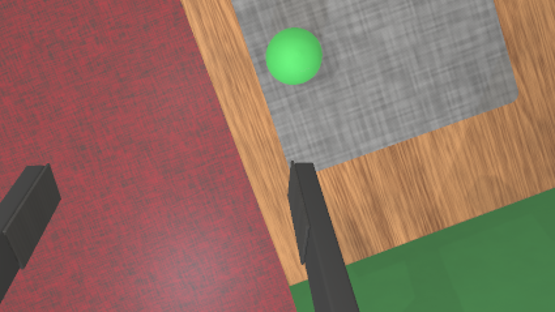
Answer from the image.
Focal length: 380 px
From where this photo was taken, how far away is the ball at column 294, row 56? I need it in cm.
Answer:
31.3 centimetres from the camera.
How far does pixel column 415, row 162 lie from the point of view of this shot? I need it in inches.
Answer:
Estimated at 15.5 inches.
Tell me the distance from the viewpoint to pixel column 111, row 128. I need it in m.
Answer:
About 1.059 metres from the camera.
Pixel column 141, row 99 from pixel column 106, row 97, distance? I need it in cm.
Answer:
10.1 centimetres
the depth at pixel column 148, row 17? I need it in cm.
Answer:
Around 102.6 centimetres.
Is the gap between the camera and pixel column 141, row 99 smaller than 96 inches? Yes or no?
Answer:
Yes
